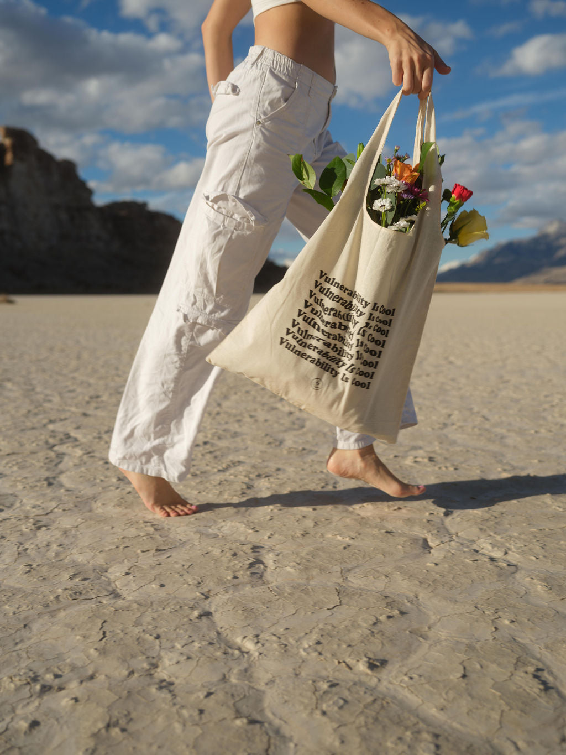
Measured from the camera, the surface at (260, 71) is 222 centimetres away.
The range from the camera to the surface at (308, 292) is 212 centimetres.
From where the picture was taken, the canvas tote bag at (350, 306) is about 211 centimetres away.
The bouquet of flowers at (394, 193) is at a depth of 208 centimetres.
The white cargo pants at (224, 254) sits 225 centimetres from the camera.
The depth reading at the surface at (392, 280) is 209 centimetres.
